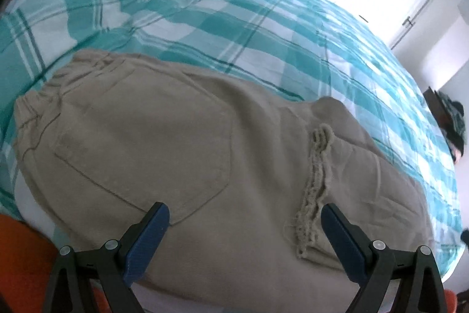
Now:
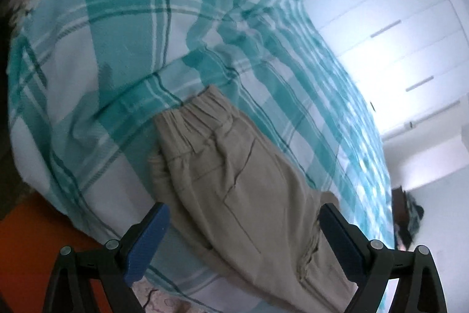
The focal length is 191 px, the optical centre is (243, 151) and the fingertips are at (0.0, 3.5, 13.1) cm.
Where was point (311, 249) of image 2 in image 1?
[315, 192]
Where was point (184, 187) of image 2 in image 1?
[24, 154]
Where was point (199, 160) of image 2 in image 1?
[41, 121]
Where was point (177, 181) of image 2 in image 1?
[19, 151]
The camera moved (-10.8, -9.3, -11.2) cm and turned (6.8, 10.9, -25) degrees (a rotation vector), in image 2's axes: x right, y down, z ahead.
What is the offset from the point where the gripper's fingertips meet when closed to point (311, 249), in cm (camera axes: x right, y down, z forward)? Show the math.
Match in image 1: (315, 192)
Lens distortion: too large to triangulate
Depth ~ 28.7 cm
Right of the camera ~ 12.0 cm
Down from the camera ~ 17.3 cm
Offset = (right, down, depth) - fingertips = (12.0, 17.3, 28.7) - (0.0, 3.5, 13.1) = (12.0, 13.8, 15.6) cm
Between the fingers? no
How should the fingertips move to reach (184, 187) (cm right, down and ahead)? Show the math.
Match in image 1: (24, 154)
Lens distortion: too large to triangulate
Depth ~ 16.2 cm
Right of the camera ~ -5.3 cm
Down from the camera ~ 3.3 cm
Offset = (right, down, depth) - fingertips = (-5.3, 3.3, 16.2) - (0.0, 3.5, 13.1) = (-5.3, -0.2, 3.1) cm
Between the fingers? no
